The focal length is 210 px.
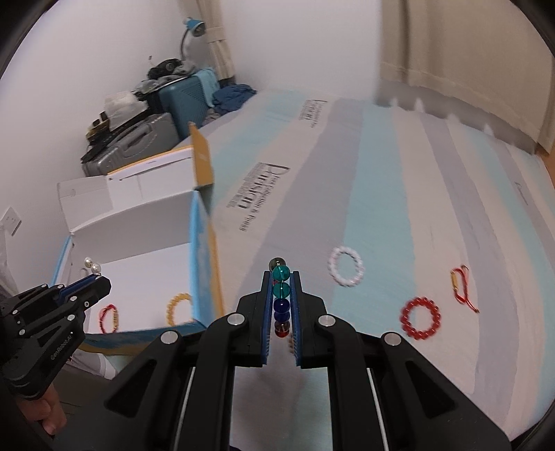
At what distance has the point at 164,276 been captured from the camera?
1.177ft

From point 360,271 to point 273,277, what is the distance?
26.5cm

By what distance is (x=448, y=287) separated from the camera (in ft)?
0.967

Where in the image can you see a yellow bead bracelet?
[179,305]

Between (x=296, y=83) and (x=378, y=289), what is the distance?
3.682ft

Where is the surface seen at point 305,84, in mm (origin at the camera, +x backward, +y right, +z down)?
(-981, 122, -773)

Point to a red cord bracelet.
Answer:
(110,317)

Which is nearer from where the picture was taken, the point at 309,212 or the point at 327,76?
the point at 309,212

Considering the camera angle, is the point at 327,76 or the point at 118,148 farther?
the point at 327,76

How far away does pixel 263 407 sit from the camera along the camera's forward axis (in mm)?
212

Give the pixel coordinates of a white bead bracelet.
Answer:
(346, 270)

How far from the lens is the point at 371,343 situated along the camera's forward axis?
0.066 meters

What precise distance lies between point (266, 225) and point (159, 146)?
0.719 meters

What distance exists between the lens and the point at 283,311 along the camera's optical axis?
0.358 feet

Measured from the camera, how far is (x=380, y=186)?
50.6 centimetres

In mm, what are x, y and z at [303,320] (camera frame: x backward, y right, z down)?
(-77, 8, 37)

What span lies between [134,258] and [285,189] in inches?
15.52

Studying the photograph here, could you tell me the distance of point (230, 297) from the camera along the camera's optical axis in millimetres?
331

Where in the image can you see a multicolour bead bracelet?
(280, 295)

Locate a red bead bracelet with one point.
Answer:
(420, 317)

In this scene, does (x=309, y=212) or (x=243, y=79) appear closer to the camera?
(x=309, y=212)

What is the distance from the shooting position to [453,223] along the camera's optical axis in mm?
400
